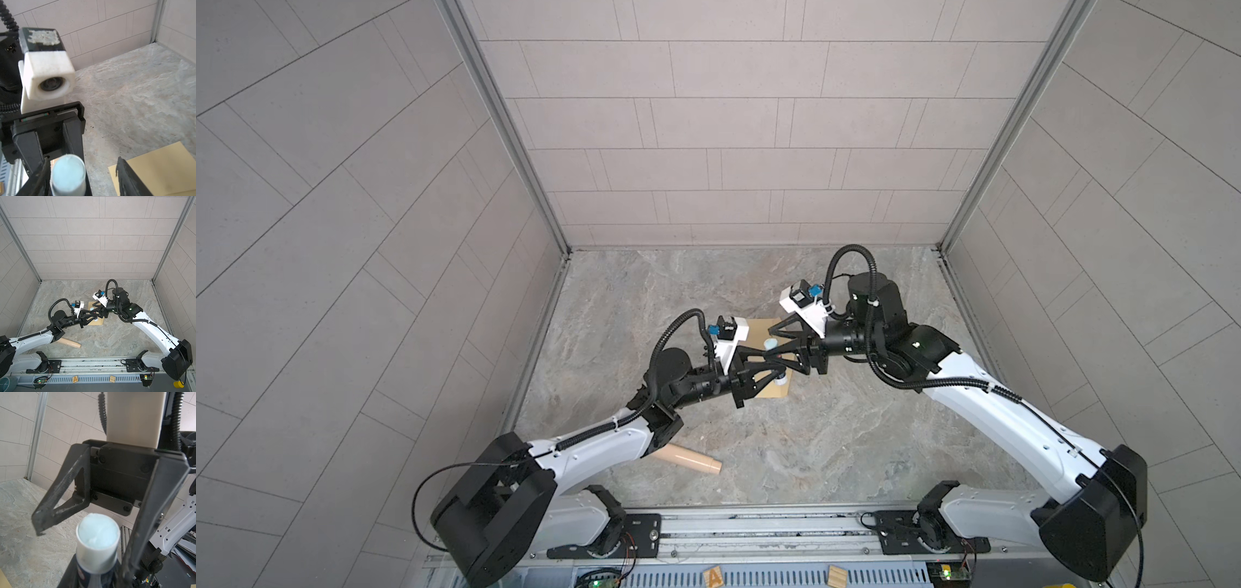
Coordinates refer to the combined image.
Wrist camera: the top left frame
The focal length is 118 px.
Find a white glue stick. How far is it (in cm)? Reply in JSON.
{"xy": [68, 175], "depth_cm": 7.4}
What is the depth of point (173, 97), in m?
0.436
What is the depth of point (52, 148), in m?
0.152
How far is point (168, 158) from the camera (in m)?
0.323
